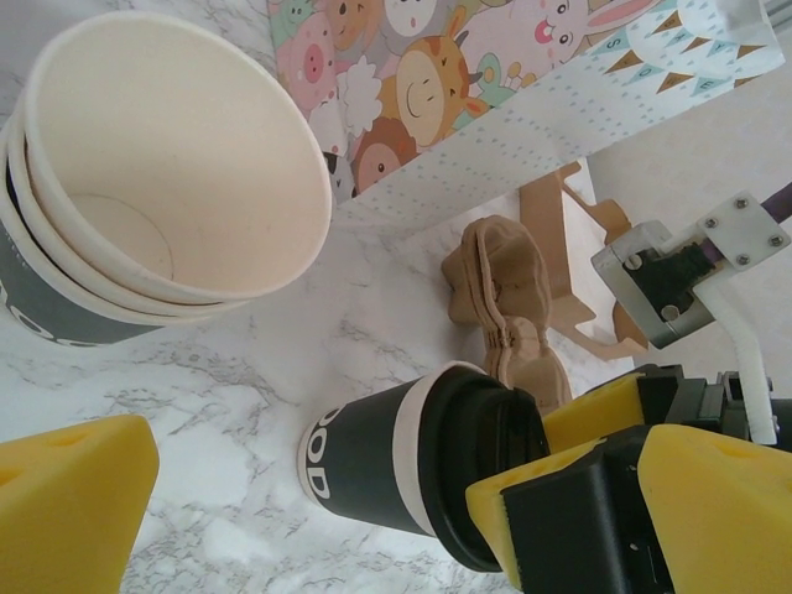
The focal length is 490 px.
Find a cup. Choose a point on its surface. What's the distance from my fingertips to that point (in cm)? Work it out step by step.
Where the fingertips would meet: at (399, 446), depth: about 9.5 cm
Cup: at (391, 458), depth: about 22.4 cm
Forward = object depth - fingertip depth = 22.4 - 9.5 = 12.9 cm
Right of the fingertips: about -0.2 cm
Down from the fingertips: about 4.6 cm
Straight-line distance = sqrt(forward^2 + right^2 + down^2) = sqrt(12.9^2 + (-0.2)^2 + 4.6^2) = 13.7 cm
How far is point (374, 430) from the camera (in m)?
0.240
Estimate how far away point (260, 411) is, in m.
0.283
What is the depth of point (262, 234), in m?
0.188
